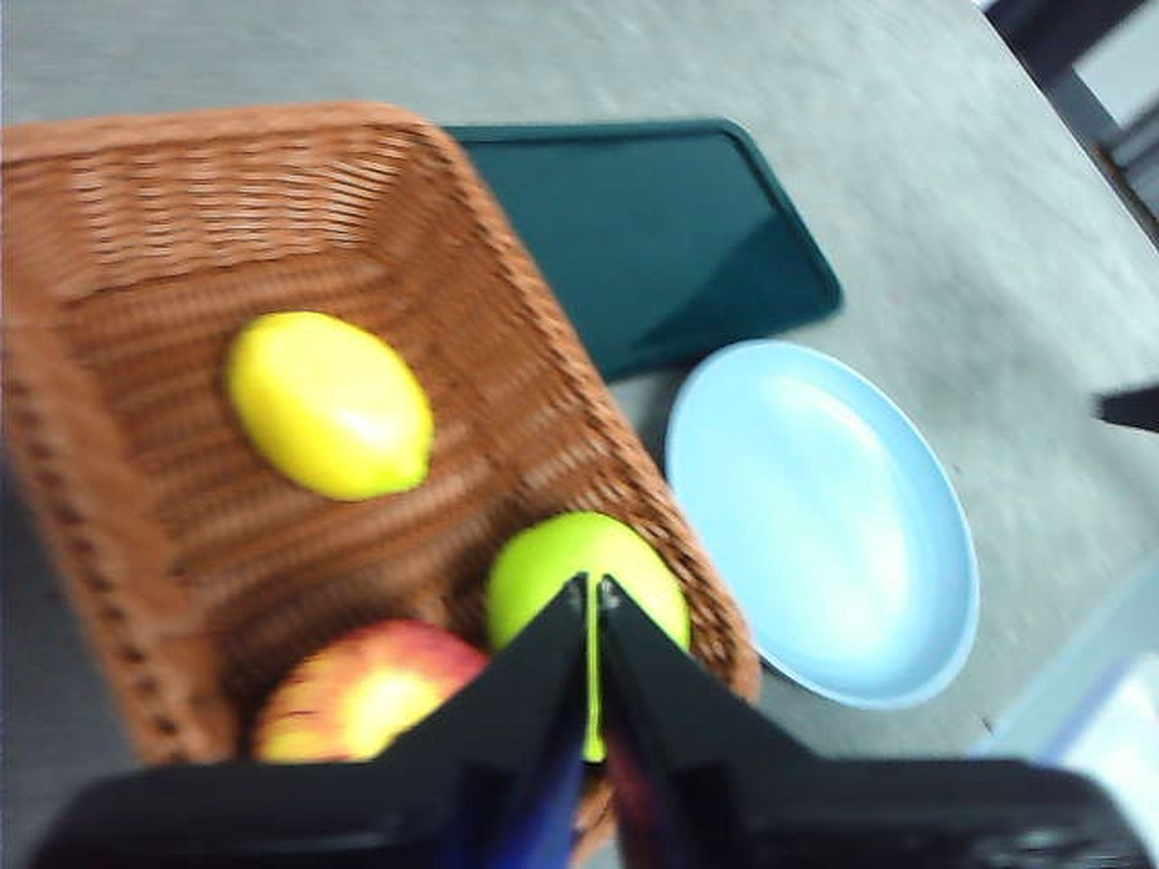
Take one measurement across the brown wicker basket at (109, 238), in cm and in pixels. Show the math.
True size: about 20.0 cm
Edge pixels: (11, 455), (603, 385)
Size in the image = sqrt((603 - 11)^2 + (455 - 385)^2) = 596 px
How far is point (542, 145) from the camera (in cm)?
47.2
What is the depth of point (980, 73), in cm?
84.6
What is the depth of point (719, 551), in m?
0.411
